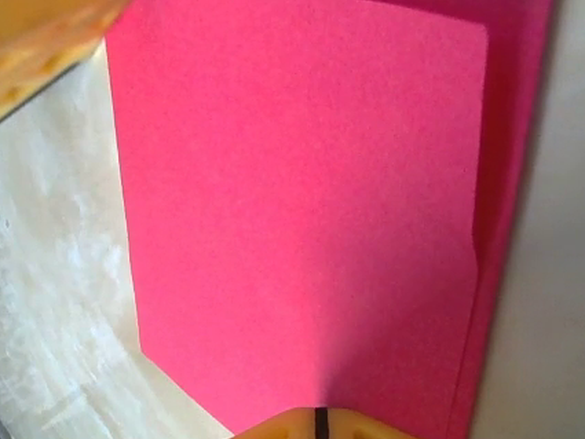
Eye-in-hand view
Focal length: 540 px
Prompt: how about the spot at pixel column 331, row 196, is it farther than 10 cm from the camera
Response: No.

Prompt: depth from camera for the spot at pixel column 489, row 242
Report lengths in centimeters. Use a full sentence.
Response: The spot at pixel column 489, row 242 has a depth from the camera of 6.1 cm.

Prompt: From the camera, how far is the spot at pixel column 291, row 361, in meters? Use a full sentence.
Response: The spot at pixel column 291, row 361 is at a depth of 0.097 m.

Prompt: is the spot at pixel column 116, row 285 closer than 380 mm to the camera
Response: Yes.

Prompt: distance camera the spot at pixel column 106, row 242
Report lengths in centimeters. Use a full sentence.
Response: Looking through the camera, the spot at pixel column 106, row 242 is about 14.9 cm away.

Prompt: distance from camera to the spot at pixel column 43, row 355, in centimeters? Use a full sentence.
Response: The range from the camera to the spot at pixel column 43, row 355 is 23.8 cm.

